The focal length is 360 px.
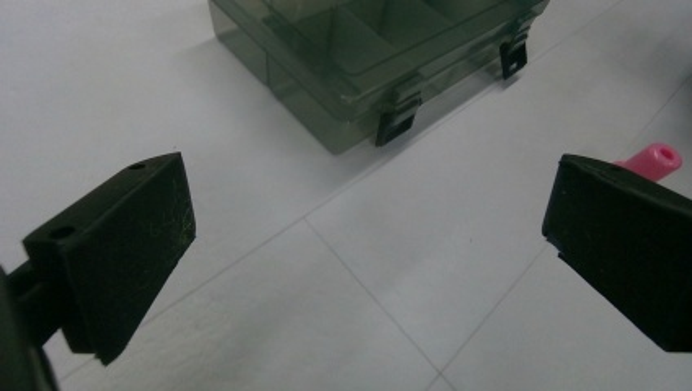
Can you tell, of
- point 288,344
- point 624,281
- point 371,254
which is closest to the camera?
point 624,281

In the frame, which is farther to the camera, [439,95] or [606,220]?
[439,95]

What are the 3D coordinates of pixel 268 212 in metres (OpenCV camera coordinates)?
(-0.038, 0.008, 0.175)

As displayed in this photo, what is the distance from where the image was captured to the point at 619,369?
163 millimetres

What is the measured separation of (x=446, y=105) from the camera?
9.32 inches

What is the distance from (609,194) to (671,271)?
17 mm

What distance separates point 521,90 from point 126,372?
284 millimetres

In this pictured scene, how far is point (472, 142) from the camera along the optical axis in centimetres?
22.3

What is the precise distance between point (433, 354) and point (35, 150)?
211 mm

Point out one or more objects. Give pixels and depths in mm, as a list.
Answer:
- box (368, 56): 178 mm

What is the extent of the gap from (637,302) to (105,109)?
234 millimetres

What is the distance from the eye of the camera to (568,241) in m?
0.083

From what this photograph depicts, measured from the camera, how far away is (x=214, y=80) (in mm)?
215

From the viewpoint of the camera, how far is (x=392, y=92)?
0.585 ft

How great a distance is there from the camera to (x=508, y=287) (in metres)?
0.175

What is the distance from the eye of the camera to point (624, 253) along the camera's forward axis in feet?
0.229

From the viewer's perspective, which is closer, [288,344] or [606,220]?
[606,220]

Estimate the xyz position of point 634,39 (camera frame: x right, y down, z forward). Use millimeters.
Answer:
(264, -143, 322)
